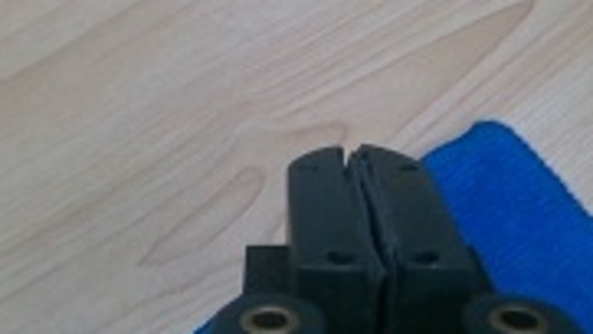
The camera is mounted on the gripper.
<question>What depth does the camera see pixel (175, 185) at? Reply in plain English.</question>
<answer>The camera sees pixel (175, 185) at a depth of 17.1 cm.</answer>
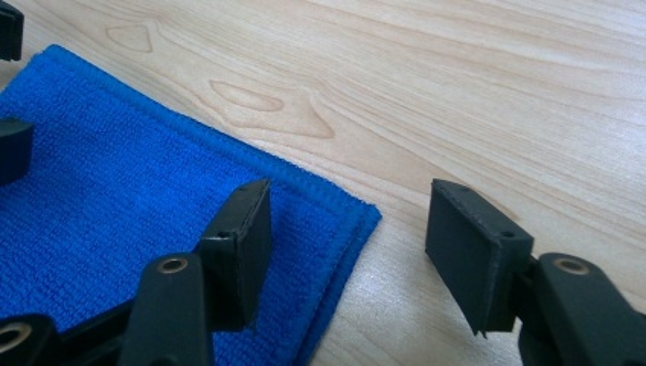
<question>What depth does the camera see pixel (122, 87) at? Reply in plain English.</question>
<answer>The camera sees pixel (122, 87) at a depth of 11.7 cm.</answer>
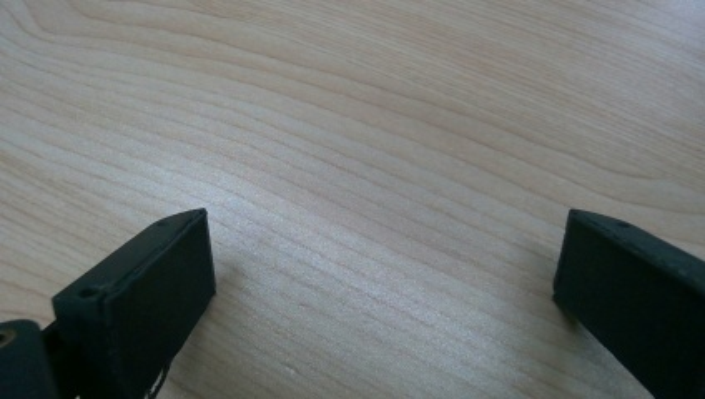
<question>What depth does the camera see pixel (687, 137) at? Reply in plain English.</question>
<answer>The camera sees pixel (687, 137) at a depth of 12.0 cm.</answer>
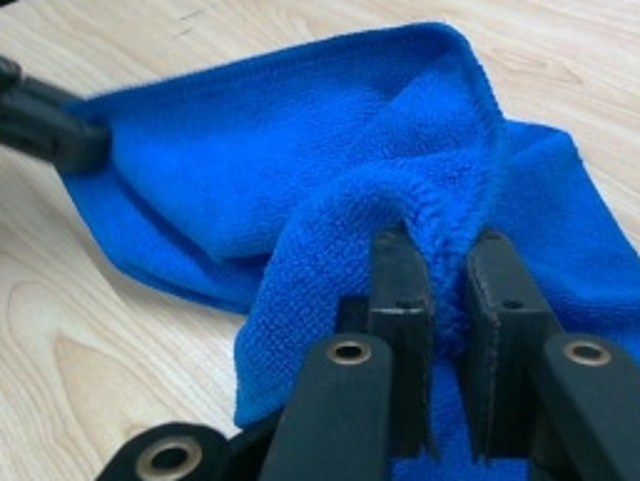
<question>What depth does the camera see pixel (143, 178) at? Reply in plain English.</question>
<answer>The camera sees pixel (143, 178) at a depth of 21.6 cm.</answer>
